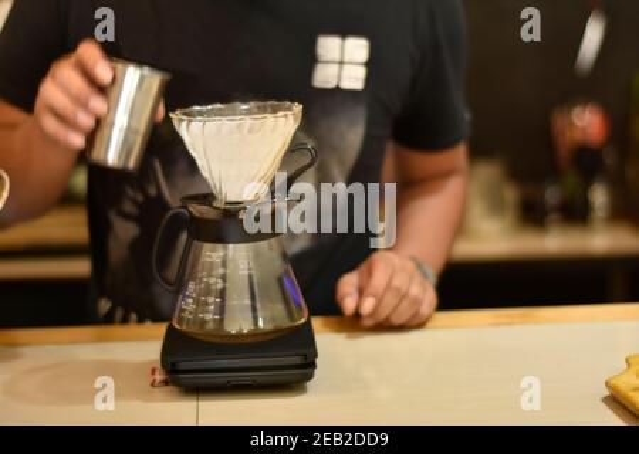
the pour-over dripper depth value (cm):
116
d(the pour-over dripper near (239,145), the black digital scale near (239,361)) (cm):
18
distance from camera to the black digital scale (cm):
117
